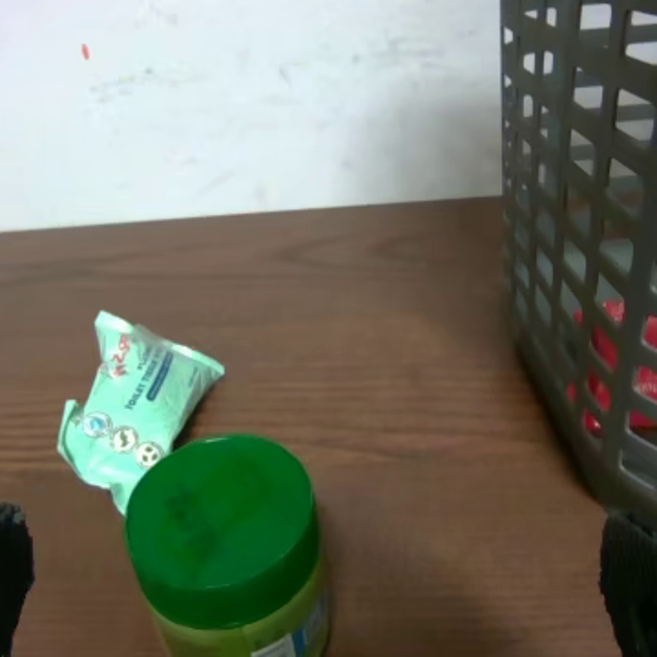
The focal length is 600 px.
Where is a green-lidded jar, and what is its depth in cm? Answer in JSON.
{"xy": [221, 513], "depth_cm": 20.3}
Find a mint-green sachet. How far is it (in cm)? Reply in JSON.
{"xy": [156, 376], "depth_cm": 33.7}
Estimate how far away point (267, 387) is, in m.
0.39
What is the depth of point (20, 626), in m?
0.26
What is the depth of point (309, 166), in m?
0.59
